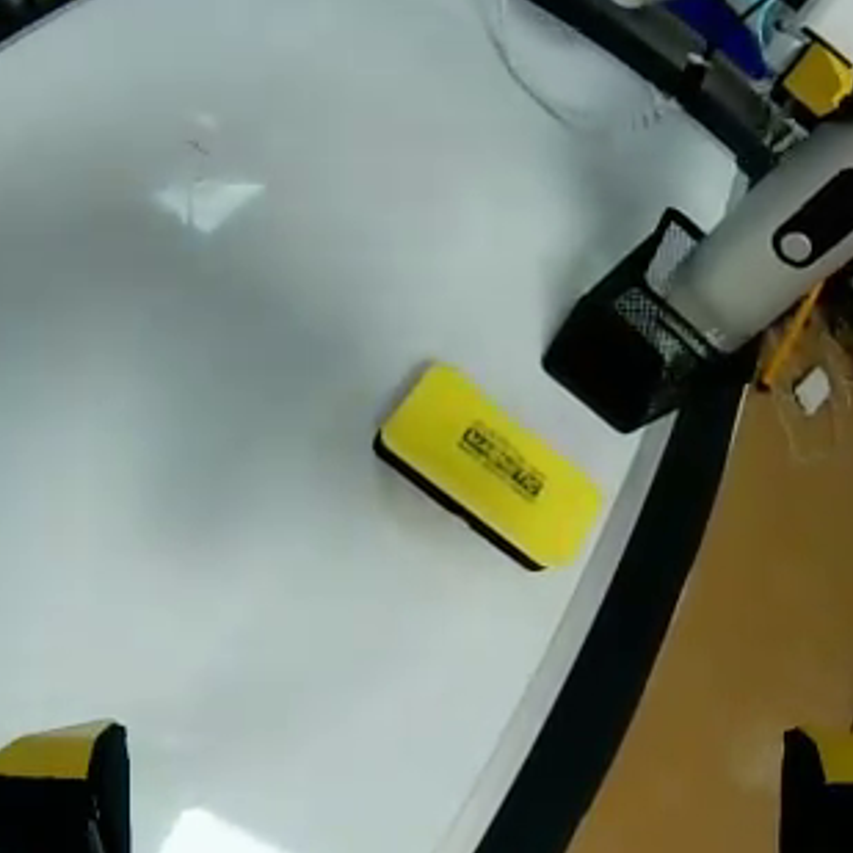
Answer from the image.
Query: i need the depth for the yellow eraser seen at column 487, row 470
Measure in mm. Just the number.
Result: 271
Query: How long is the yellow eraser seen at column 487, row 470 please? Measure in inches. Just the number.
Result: 4.3
